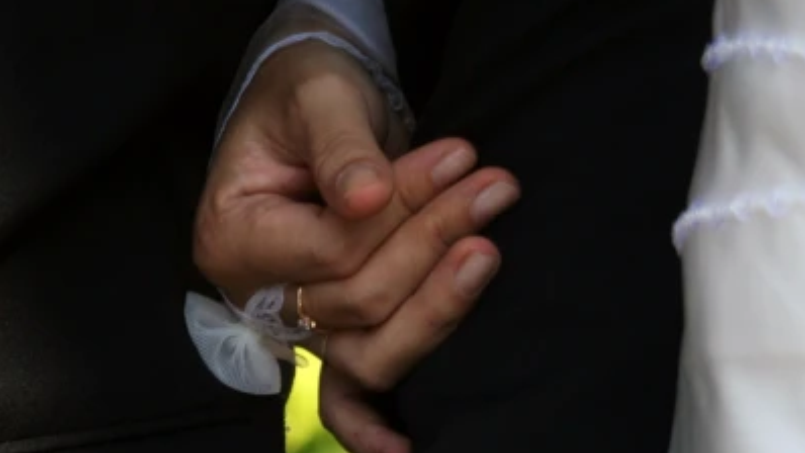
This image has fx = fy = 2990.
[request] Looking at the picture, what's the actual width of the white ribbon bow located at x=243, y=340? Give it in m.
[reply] To fit around the white ribbon bow located at x=243, y=340, the fingers should spread 0.05m.
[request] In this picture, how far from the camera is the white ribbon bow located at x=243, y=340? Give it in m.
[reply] Measured from the camera, the white ribbon bow located at x=243, y=340 is 1.27m away.
